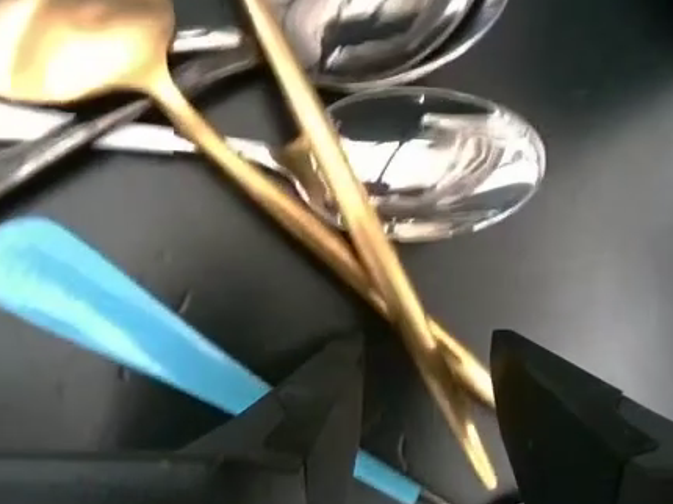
From the camera's view, relative to the polished silver metal spoon at pixel (x=445, y=154), the gold spoon at pixel (x=52, y=38) is on the left.
Since the polished silver metal spoon at pixel (x=445, y=154) won't move, the light-blue handle at pixel (x=46, y=277) must go to the right in the image to meet it.
Toward the polished silver metal spoon at pixel (x=445, y=154), the gold spoon at pixel (x=52, y=38) must move in the image in this vertical direction: down.
The light-blue handle at pixel (x=46, y=277) is the target; the vertical direction the gold spoon at pixel (x=52, y=38) needs to travel in the image is down.
